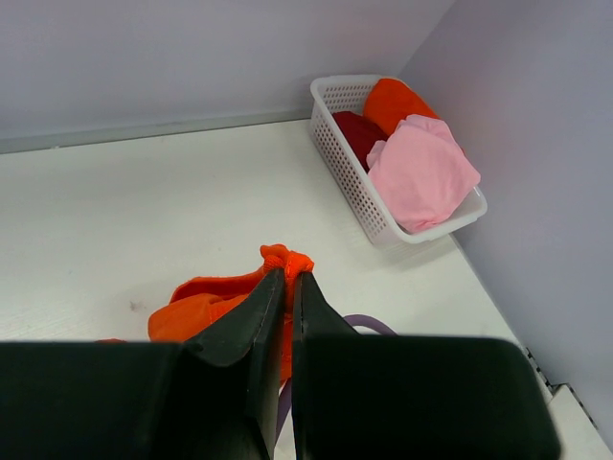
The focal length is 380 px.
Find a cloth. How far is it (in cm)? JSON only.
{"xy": [422, 176], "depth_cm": 65.4}
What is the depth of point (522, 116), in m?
0.672
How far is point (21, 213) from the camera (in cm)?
46.8
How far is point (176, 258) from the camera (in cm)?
52.4
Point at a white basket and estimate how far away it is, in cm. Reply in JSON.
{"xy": [339, 93], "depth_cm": 72.6}
